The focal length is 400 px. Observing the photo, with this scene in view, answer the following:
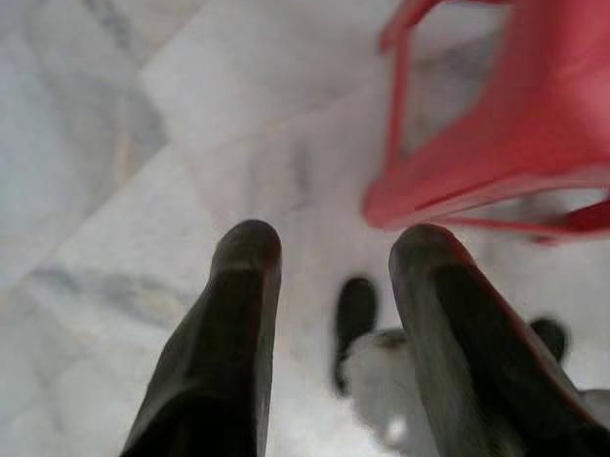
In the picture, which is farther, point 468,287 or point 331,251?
point 331,251

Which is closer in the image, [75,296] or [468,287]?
[468,287]

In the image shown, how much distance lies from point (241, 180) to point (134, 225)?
196mm

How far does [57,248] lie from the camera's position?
0.673m

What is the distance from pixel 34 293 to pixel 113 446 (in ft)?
0.962

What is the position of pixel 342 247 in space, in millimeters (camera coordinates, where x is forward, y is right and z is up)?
(643, 61, -32)

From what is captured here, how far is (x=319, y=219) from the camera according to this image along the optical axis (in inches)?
25.38

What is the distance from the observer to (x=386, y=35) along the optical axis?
603 millimetres

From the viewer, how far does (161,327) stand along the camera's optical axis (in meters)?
0.664

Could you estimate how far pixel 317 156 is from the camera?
64.4 cm

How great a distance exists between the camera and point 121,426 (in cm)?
67.2

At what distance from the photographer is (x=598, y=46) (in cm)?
21.0

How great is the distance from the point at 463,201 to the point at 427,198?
4.4cm

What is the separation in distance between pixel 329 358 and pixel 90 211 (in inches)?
18.43

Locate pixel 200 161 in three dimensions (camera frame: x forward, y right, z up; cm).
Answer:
(65.5, -17.1, 11.1)

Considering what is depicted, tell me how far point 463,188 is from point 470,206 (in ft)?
0.193

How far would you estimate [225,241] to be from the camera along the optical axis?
100mm

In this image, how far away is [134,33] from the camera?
25.91 inches

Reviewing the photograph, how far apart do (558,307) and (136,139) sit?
2.424 feet

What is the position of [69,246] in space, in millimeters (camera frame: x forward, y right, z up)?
(672, -398, -30)

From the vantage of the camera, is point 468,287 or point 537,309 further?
point 537,309
